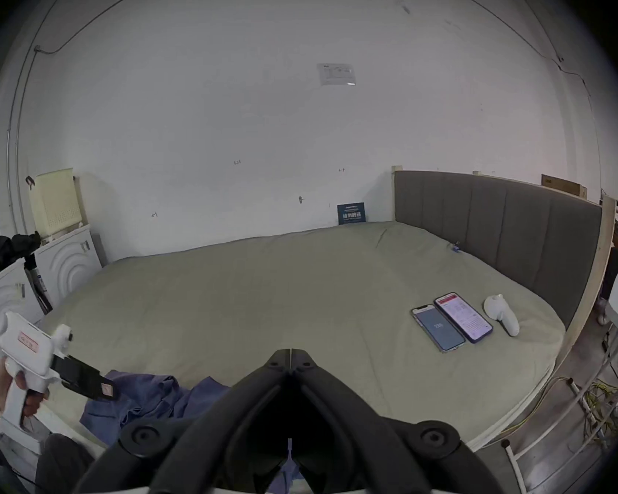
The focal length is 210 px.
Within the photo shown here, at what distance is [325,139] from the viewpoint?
3.774 ft

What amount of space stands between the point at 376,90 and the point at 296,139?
639 millimetres

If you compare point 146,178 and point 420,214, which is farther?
point 146,178

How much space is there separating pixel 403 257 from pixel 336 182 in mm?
707

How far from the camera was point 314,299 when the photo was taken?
54.8cm

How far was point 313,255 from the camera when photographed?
0.847 meters

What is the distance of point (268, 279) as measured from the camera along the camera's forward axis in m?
0.679

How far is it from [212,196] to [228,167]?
19.8 centimetres

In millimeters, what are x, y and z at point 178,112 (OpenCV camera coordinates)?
(-775, -848, 951)

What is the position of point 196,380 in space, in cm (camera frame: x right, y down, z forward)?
(-21.2, 25.3, 30.7)

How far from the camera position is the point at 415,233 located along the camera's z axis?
87.9cm

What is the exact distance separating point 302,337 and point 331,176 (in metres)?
1.030

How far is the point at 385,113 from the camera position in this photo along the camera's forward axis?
1130mm

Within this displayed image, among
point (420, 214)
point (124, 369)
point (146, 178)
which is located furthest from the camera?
point (146, 178)

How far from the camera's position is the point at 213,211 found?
1189 mm

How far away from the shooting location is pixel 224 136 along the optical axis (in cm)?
106.0

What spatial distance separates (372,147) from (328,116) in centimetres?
33.1

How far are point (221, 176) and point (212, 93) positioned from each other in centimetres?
54.2

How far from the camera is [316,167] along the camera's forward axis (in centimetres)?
119.8

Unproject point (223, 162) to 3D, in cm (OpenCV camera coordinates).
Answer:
(-49.2, -50.9, 111.0)

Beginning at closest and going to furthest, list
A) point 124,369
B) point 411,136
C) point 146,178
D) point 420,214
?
point 124,369 < point 420,214 < point 146,178 < point 411,136

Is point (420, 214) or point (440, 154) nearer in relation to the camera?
point (420, 214)

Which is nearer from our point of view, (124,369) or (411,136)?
(124,369)
